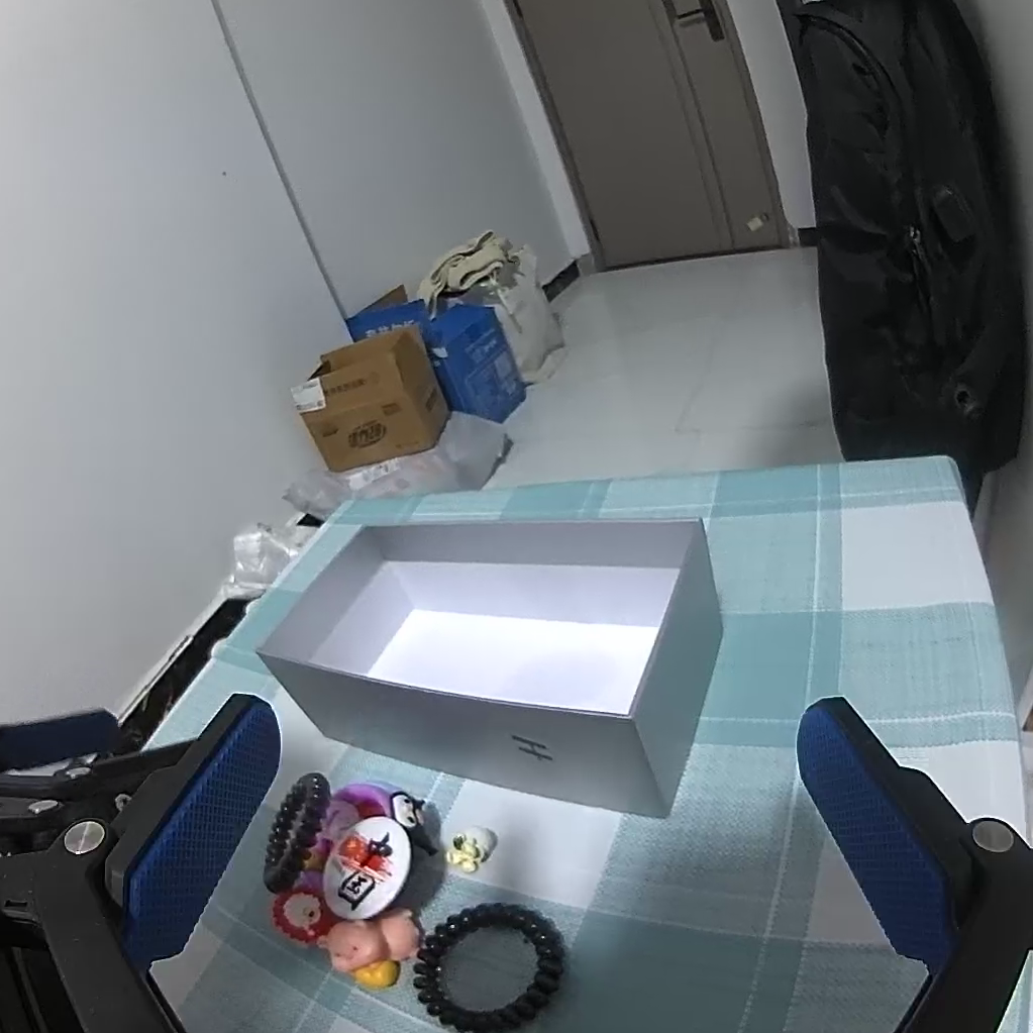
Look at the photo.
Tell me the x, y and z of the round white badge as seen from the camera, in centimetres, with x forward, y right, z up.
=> 18.7, -6.1, -12.1
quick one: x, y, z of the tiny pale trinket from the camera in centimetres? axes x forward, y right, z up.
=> 20.6, -2.7, -12.1
